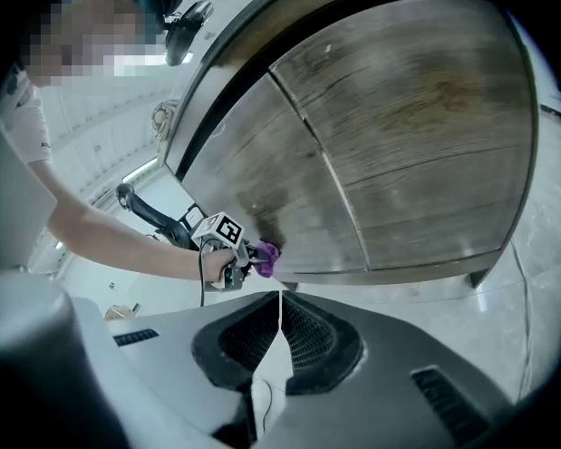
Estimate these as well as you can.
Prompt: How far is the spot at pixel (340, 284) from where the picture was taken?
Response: 40.3 centimetres

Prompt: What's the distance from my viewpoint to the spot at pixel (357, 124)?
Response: 13.4 centimetres

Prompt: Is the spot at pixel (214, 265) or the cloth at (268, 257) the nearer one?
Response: the spot at pixel (214, 265)

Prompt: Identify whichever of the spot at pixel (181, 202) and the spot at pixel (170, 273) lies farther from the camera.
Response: the spot at pixel (181, 202)

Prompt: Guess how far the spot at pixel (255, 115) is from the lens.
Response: 16.9 centimetres

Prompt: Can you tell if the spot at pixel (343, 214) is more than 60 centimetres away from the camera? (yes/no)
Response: no

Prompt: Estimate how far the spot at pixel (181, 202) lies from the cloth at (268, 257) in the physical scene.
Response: 524.2 centimetres

